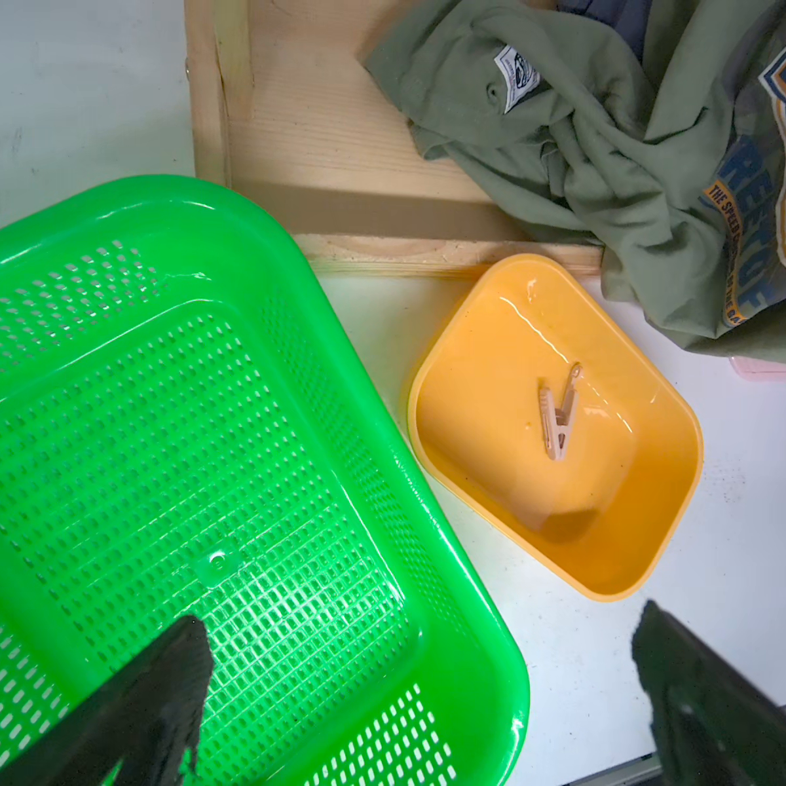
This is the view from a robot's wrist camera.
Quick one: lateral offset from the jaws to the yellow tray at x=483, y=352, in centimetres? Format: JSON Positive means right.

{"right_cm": 4.7}

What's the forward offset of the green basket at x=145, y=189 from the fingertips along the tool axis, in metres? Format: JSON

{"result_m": 0.150}

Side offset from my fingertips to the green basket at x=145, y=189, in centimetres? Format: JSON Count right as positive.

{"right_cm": -12.5}

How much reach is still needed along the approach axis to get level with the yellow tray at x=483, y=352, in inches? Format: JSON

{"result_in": 10.7}

